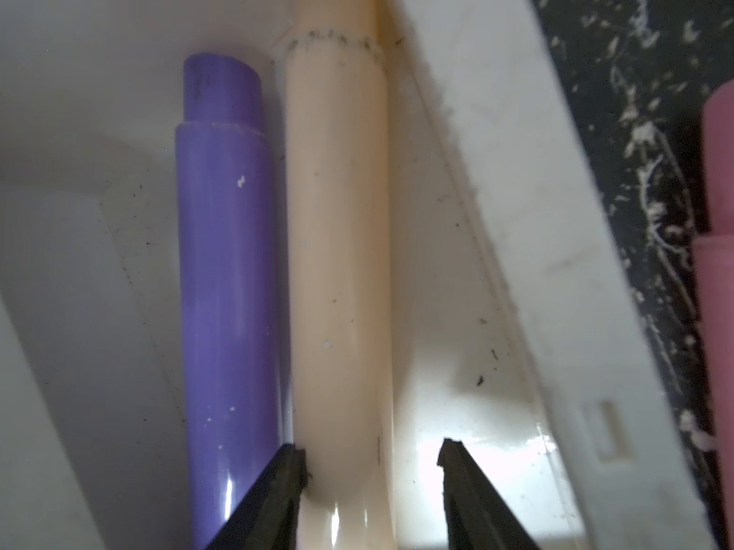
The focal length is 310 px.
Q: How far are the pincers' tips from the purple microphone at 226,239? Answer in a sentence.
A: Distance from the claw tips to the purple microphone at 226,239 is estimated at 8.0 cm.
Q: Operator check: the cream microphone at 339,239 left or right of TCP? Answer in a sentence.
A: Horizontally, the cream microphone at 339,239 is offset from the gripper to the left.
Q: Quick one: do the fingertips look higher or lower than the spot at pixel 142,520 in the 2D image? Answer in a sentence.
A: In the 2D image, the fingertips appear higher than the spot at pixel 142,520.
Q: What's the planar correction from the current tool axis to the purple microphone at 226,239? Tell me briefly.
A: Move 4.9 cm to the left and 5.4 cm up.
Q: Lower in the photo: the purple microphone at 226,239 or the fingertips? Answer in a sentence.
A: The fingertips are lower in the photo.
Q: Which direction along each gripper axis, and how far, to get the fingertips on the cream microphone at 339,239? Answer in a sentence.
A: You'd move 1.0 cm to the left, 6.0 cm up and 1.7 cm forward.
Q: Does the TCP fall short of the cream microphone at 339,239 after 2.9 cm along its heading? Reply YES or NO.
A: NO
